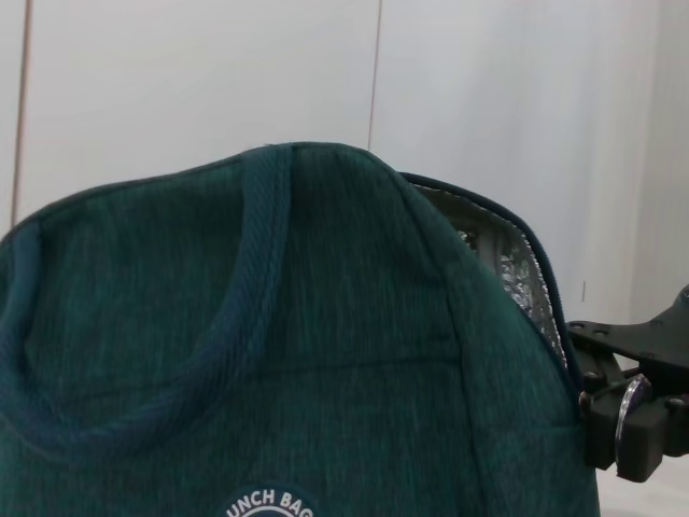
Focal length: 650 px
The surface at (661,252) further away than the surface at (326,87)?
Yep
Kindly provide the distance between the surface at (342,142) and the surface at (194,114). Report lengths in centimeters.
19.3 cm
Find the depth of the surface at (619,223). Report lengths in centimeters.
143.3 cm
Is the surface at (194,114) more remote from the camera than the surface at (342,142)?
Nope
